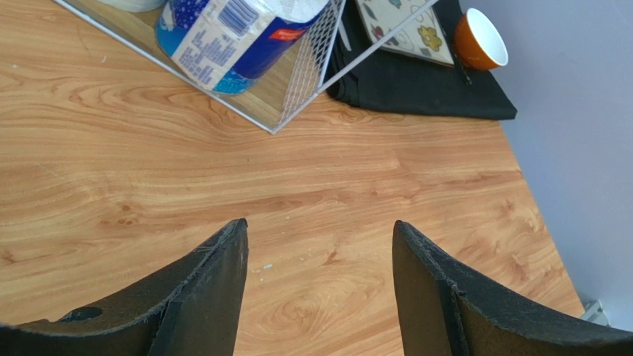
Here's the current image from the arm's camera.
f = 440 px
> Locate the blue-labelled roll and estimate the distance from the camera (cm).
<238, 8>, 32 centimeters
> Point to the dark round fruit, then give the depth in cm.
not in frame
